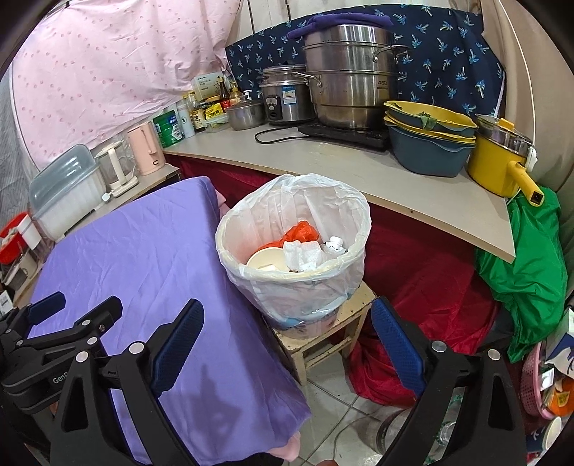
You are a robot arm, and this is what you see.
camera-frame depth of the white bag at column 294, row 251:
31.8 centimetres
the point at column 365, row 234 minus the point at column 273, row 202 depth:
-14.9 centimetres
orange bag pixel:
column 300, row 231
